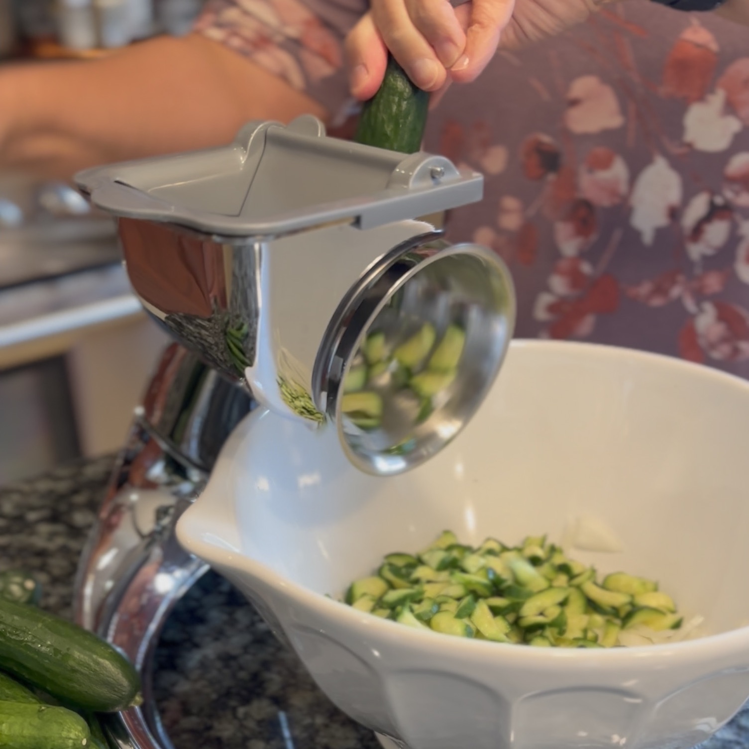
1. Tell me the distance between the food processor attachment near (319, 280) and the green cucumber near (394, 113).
105 mm
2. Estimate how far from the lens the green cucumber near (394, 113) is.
665 mm
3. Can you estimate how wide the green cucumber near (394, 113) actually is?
32 mm
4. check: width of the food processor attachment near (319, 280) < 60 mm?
No
